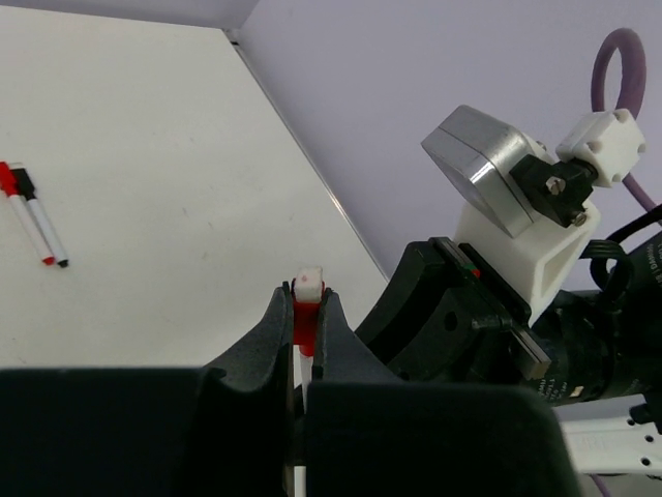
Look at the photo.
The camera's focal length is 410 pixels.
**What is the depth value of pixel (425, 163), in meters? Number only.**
0.687

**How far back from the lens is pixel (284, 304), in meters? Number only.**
0.124

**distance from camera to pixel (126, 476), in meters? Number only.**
0.029

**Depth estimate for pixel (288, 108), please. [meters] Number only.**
0.784

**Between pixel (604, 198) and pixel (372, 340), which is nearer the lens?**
pixel (372, 340)

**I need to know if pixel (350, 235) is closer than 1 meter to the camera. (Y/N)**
Y.

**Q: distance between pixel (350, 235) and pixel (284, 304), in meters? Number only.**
0.610

